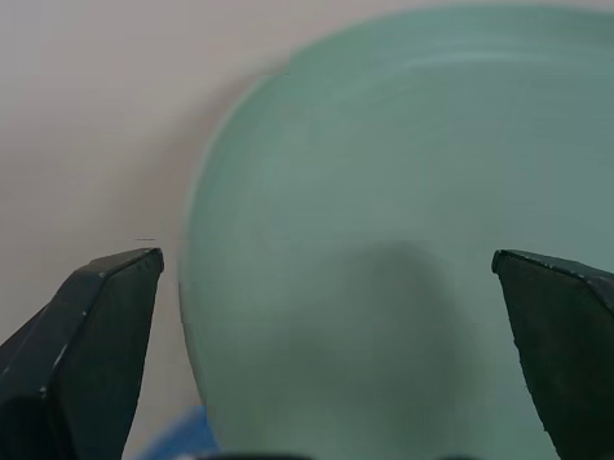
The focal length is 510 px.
Need to know the nearer one: the point at (345, 390) or the point at (453, 131).
Answer: The point at (345, 390).
Give the depth of the point at (250, 153) relative to the camera. Roughly is fine.
Answer: Around 131 mm.
how far away is the point at (348, 317) from the camera in this shot
Roughly is fine.
Answer: Around 115 mm.
The point at (367, 238) is how far from the camera? Roughly is fine.
Answer: Around 125 mm.
What depth would a depth sensor at the camera report for the point at (379, 204)? Roughly is fine.
Answer: Around 130 mm.
